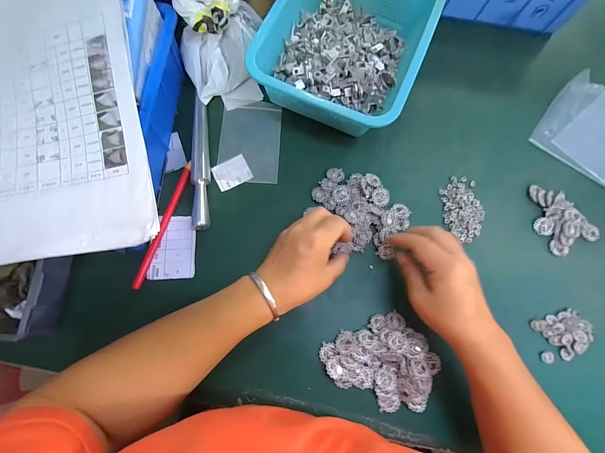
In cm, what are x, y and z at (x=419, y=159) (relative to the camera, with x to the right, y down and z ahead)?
(16.0, -9.2, 40.9)

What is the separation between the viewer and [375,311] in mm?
344

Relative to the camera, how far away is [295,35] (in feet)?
1.32

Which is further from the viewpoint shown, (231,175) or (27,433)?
(231,175)

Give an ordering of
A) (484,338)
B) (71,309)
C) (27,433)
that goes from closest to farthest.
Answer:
(27,433) → (484,338) → (71,309)

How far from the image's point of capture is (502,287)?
1.221ft

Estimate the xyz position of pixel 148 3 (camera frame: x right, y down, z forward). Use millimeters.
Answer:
(-164, -236, 302)

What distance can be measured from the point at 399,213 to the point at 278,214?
0.15 metres

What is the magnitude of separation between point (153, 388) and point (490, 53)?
636mm

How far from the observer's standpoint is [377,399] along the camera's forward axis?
0.32 m

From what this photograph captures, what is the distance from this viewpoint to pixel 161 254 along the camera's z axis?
0.34 meters

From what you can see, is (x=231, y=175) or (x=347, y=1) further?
(x=347, y=1)

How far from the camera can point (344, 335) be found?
328 mm

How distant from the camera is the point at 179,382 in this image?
0.779 feet

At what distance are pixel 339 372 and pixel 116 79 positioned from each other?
0.37 metres

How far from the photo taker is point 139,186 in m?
0.26

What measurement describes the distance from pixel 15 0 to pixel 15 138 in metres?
0.14

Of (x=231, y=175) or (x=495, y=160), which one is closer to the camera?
(x=231, y=175)

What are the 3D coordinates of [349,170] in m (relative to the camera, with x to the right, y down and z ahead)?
(0.062, -0.075, 0.391)

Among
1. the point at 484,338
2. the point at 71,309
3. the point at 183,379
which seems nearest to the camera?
the point at 183,379

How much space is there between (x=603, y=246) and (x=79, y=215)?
602 millimetres

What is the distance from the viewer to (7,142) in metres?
0.27

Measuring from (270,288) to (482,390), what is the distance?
8.42 inches
